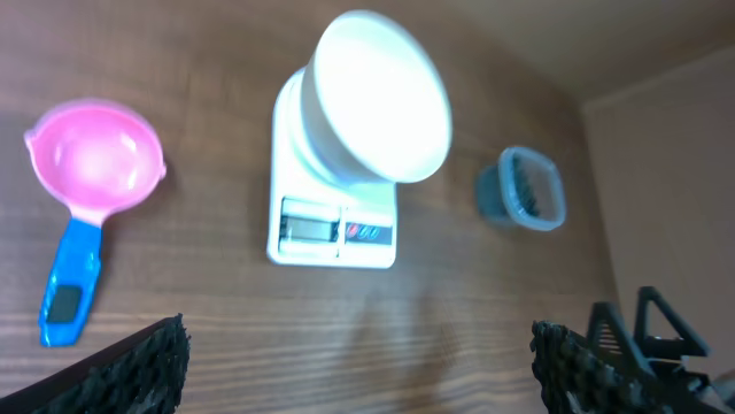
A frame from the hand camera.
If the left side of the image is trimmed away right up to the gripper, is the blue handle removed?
yes

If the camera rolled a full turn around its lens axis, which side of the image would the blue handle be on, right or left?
left

